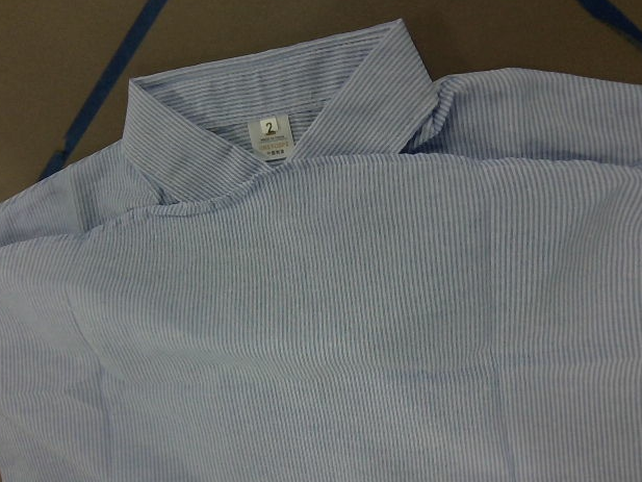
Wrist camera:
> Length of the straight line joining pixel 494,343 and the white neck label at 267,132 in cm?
18.0
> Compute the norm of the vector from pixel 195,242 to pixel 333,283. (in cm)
9.2
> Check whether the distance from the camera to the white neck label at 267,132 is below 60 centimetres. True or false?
true
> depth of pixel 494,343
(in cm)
28.0
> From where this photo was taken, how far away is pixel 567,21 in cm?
24.3
